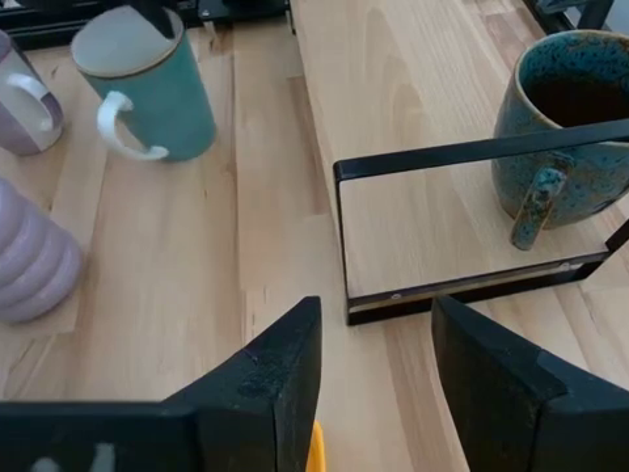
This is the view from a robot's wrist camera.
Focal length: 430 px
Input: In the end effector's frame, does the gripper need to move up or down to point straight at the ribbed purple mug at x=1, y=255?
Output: Down
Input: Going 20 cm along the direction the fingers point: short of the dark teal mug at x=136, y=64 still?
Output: Yes
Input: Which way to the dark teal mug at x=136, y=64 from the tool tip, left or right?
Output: Left
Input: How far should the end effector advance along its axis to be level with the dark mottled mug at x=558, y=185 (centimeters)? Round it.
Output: Approximately 12 cm
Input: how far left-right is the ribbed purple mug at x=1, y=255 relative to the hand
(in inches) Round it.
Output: 10 in to the left
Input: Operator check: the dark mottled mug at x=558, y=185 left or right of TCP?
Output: Right
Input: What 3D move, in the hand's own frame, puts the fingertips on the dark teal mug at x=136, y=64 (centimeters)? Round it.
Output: 19 cm to the left / 7 cm up / 30 cm forward
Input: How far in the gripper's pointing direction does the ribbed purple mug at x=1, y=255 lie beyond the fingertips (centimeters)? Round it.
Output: Approximately 18 cm
